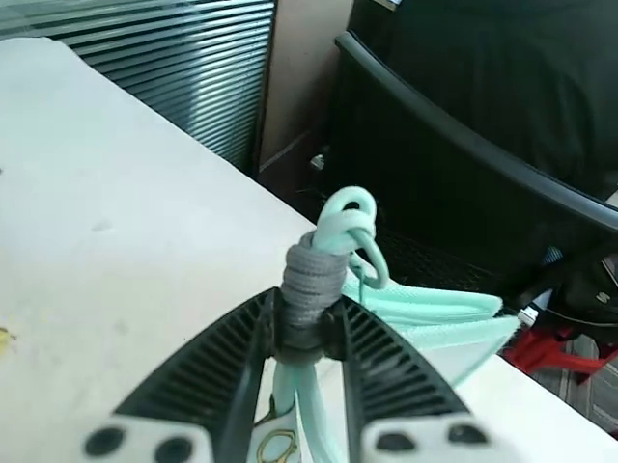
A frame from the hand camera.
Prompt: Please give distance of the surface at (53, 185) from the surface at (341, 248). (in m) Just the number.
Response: 0.476

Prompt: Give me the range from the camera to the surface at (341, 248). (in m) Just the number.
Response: 0.127

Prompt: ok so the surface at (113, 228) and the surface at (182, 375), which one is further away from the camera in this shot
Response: surface at (113, 228)

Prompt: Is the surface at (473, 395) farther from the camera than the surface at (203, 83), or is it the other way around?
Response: surface at (203, 83)

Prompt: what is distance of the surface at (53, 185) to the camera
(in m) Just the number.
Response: 0.490

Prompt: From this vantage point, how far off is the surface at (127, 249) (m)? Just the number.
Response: 0.468

